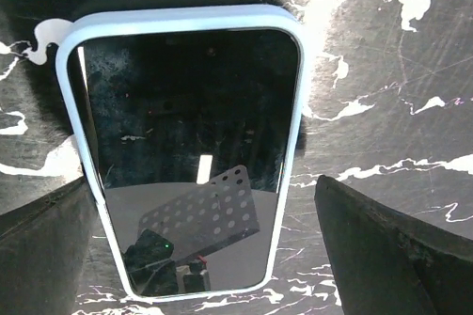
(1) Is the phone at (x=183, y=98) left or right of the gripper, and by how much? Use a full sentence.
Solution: Lining my fingers up with the phone takes a sideways move of 0.7 cm to the left.
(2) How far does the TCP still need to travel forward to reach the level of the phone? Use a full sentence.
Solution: The approach-axis offset between the TCP and the phone is 0.6 cm.
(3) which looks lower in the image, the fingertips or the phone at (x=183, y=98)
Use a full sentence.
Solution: In the image, the fingertips appear lower than the phone at (x=183, y=98).
